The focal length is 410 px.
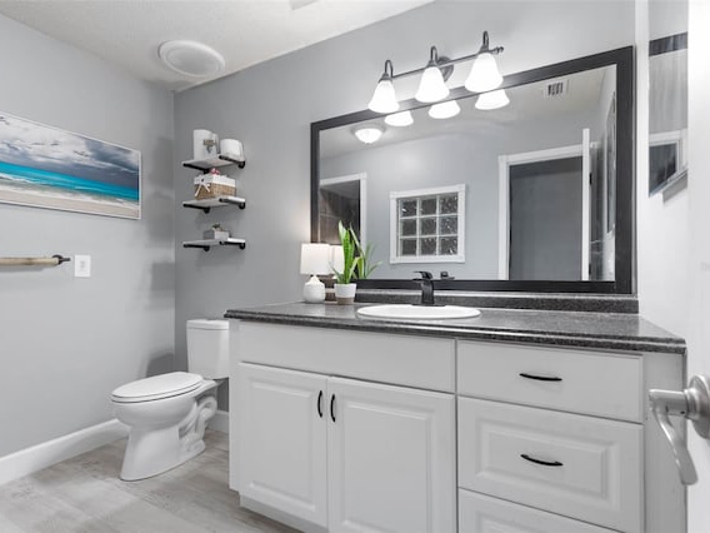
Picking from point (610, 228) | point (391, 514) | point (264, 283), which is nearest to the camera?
point (391, 514)

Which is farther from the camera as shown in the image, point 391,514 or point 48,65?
point 48,65

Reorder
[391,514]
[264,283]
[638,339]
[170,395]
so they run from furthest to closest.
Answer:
[264,283] > [170,395] > [391,514] > [638,339]

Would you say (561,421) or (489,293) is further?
(489,293)

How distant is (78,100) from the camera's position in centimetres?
232

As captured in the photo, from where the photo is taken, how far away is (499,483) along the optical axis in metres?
1.16

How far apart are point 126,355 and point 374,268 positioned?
1.70 metres

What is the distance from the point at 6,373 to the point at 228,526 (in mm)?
1374

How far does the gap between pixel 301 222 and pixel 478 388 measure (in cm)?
144

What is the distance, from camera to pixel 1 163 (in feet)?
6.54

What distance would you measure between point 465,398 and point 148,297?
2.26 meters

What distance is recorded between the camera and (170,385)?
2110mm

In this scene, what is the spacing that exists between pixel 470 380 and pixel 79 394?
2250mm

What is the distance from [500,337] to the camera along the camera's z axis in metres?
1.16

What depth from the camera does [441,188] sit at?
1.90 meters

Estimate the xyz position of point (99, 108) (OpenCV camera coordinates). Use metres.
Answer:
(-1.52, -0.94, 2.42)

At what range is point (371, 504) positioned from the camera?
1373 millimetres

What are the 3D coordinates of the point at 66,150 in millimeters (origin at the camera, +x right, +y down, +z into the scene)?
(-1600, -642, 2254)

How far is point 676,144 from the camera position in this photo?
0.93 meters

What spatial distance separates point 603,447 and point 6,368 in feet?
8.36

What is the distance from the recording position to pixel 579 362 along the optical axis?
3.52 ft

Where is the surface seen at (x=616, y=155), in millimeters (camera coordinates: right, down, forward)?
(975, -412, 1565)

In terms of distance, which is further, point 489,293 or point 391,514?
point 489,293
